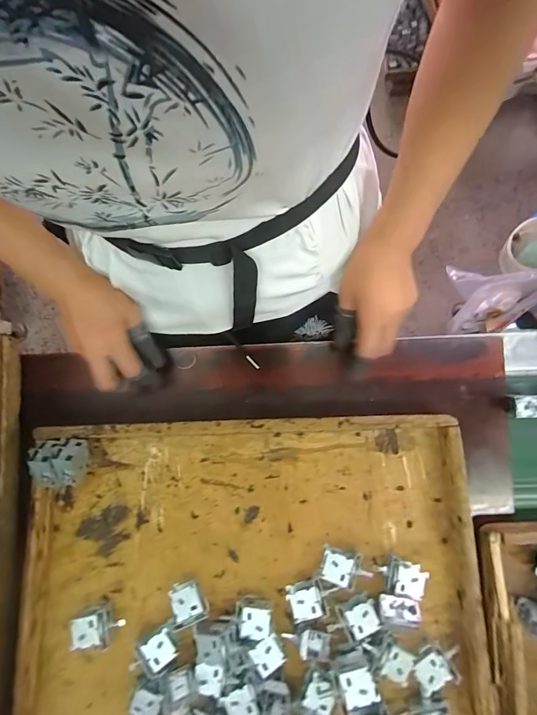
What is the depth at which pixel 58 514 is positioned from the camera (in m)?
0.431

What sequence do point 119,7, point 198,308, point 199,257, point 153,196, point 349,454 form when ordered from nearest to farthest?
point 119,7
point 153,196
point 199,257
point 198,308
point 349,454

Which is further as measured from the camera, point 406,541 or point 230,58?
point 406,541

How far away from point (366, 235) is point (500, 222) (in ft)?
3.394

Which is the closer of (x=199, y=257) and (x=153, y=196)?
(x=153, y=196)

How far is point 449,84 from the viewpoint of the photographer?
27.8cm

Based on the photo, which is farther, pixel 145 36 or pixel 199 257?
pixel 199 257

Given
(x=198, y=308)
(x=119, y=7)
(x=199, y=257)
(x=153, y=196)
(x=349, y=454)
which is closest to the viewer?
(x=119, y=7)

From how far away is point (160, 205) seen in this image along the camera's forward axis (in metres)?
0.223

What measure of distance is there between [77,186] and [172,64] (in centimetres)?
8.5

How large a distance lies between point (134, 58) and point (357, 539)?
451 millimetres

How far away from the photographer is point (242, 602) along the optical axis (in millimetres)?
391

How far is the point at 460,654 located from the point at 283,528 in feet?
0.725

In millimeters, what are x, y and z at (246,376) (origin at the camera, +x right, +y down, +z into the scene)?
(-28, 24, 455)

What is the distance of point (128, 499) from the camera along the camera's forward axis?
428mm

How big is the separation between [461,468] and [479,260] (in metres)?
0.999

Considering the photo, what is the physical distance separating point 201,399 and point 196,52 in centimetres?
37.3

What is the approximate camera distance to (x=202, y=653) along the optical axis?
1.223 feet

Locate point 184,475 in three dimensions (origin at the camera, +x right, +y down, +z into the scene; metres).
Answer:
(-0.102, 0.143, 0.434)

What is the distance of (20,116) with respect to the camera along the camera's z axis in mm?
157

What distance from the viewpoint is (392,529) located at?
1.354 ft

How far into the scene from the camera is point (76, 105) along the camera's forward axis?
152mm

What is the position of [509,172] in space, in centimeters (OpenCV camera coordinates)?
(80.0, -61.3, 118.5)
